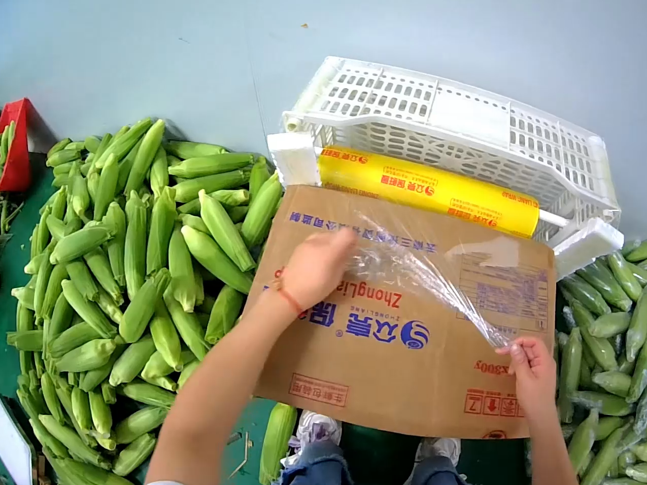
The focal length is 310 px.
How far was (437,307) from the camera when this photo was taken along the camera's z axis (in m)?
0.424

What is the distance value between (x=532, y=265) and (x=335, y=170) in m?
0.383

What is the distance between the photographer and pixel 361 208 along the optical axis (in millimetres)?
501

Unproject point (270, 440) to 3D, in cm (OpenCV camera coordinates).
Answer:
(-13.1, 40.3, 55.2)

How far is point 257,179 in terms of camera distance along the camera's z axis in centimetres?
76.9

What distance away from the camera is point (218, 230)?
665 mm

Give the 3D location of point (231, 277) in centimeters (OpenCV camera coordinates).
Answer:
(-20.6, 7.5, 66.8)

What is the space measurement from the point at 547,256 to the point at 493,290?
13.9cm

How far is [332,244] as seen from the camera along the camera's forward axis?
14.87 inches

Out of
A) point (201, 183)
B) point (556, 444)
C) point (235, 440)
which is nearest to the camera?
point (556, 444)

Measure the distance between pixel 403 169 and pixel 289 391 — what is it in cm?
40.2

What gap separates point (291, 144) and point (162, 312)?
43.9 centimetres

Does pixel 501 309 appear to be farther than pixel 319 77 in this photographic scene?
No

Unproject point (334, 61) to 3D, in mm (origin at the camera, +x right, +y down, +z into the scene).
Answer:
(5, -308, 470)

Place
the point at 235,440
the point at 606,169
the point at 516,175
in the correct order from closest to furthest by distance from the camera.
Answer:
1. the point at 606,169
2. the point at 516,175
3. the point at 235,440

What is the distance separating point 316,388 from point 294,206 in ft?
0.935

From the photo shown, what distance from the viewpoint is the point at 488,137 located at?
1.244 feet

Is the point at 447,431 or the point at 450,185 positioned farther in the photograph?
the point at 450,185

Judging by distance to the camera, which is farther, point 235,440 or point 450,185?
point 235,440

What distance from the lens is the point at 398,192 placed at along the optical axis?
1.720 feet

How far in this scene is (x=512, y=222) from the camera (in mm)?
481

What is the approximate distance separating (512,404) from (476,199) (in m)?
0.348

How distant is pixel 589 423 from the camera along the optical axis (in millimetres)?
411
